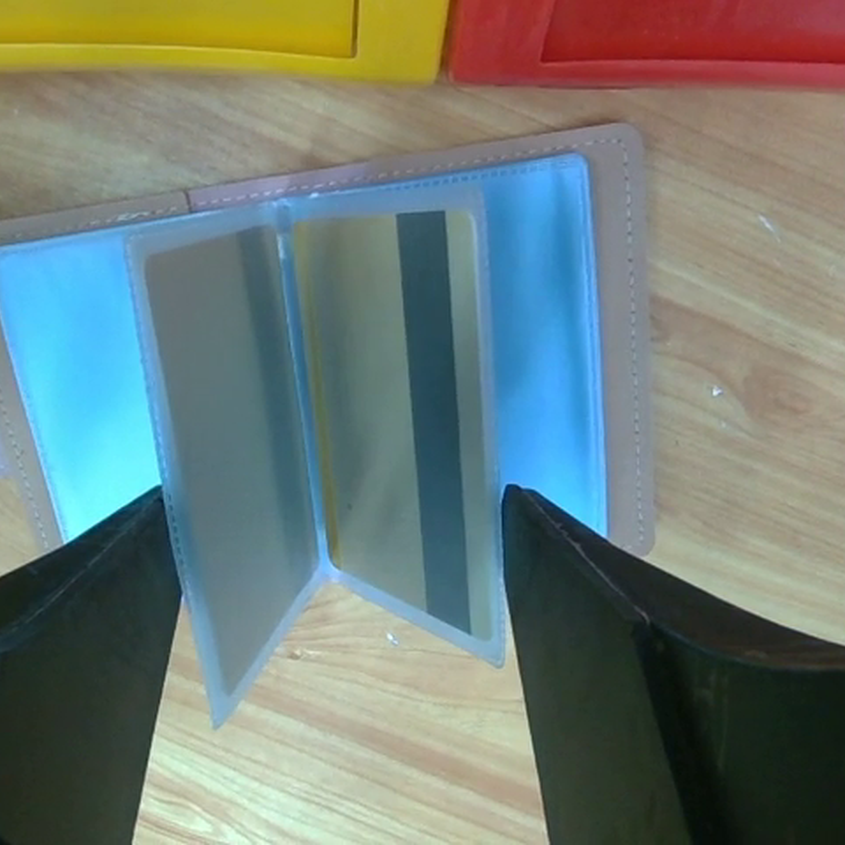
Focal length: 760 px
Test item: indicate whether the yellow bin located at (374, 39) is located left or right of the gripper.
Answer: right
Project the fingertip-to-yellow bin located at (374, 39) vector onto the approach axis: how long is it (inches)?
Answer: 2.0
